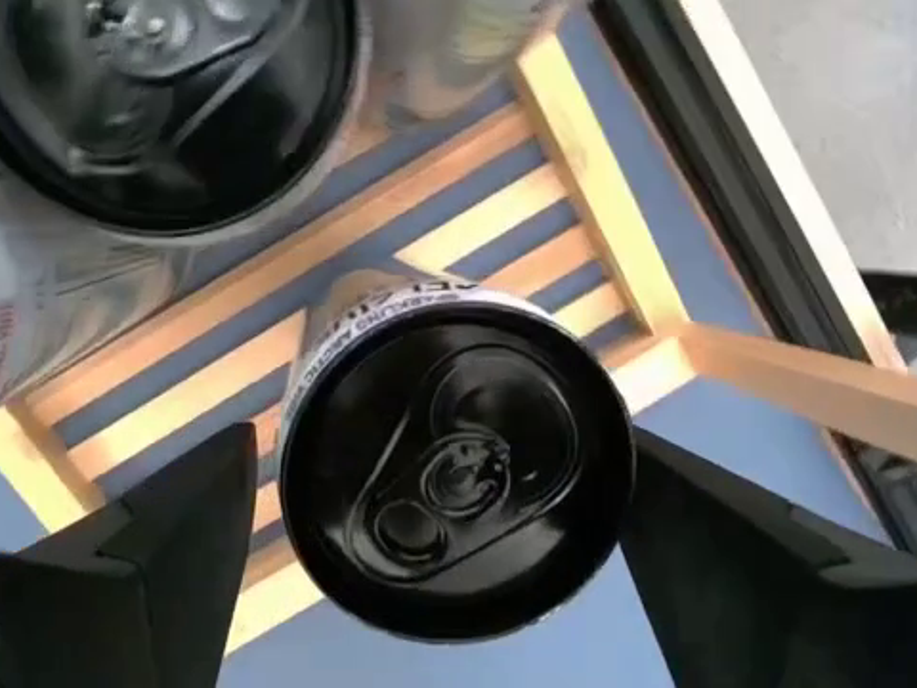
(1) Tell me the gap between the fingertips and the black-topped can near (453,469).
Solution: 1.7 cm
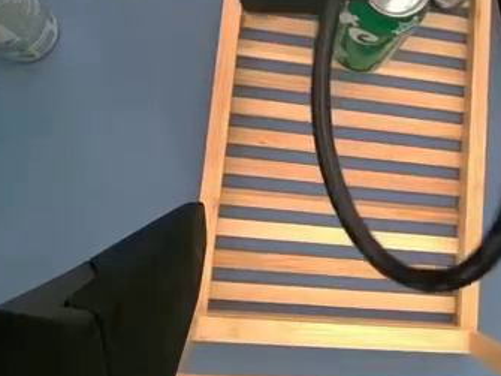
(2) Tell me the gap between the fingertips and the green can near (374,20).
(A) 53.9 cm
(B) 27.1 cm
(C) 13.6 cm
Solution: B
